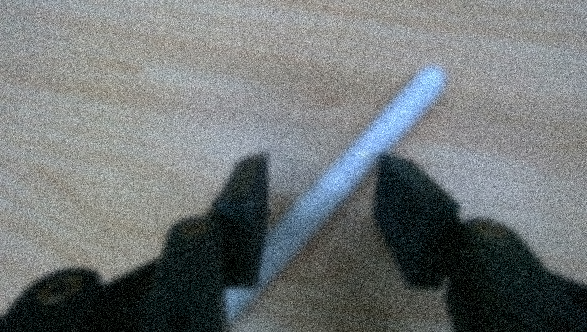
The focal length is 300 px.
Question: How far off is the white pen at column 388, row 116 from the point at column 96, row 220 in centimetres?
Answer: around 12.4 centimeters

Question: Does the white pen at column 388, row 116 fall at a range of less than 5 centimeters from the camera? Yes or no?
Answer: no

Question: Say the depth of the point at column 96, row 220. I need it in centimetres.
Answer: around 12.2 centimeters

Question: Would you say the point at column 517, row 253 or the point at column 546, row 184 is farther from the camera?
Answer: the point at column 546, row 184

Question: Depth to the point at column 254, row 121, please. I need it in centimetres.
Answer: around 12.9 centimeters

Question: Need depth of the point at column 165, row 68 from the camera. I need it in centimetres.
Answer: around 14.5 centimeters

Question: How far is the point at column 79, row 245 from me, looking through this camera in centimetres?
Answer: around 11.9 centimeters

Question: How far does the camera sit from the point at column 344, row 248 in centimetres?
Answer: around 10.7 centimeters

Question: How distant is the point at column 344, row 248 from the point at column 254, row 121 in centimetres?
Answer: around 6.4 centimeters

